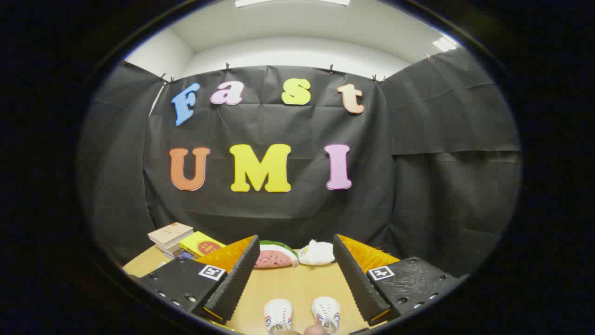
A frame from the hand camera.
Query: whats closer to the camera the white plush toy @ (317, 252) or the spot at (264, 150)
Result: the white plush toy @ (317, 252)
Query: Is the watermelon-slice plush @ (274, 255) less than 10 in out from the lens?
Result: no
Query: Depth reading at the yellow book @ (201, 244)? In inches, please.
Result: about 20.5 in
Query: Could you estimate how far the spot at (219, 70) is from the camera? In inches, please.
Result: about 32.2 in
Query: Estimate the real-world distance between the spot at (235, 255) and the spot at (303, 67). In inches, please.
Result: about 51.6 in
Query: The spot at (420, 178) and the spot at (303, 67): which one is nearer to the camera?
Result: the spot at (420, 178)
